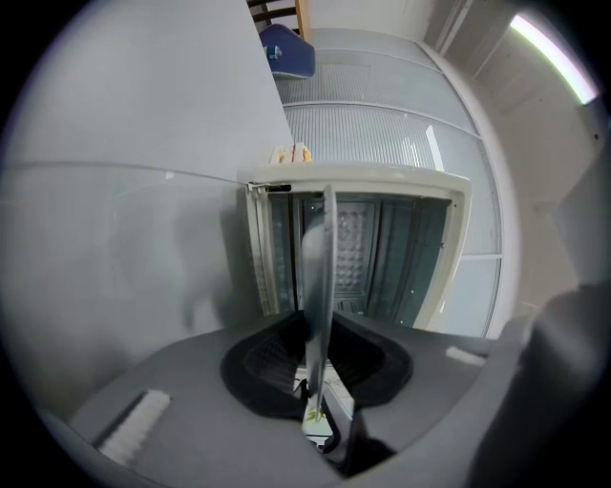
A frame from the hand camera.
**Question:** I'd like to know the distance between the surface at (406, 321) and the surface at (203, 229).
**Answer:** 30.4 cm

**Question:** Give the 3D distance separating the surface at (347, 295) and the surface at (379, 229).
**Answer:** 22.9 cm

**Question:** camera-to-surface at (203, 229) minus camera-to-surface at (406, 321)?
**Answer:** -9.8 cm

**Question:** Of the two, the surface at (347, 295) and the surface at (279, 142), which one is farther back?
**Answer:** the surface at (347, 295)

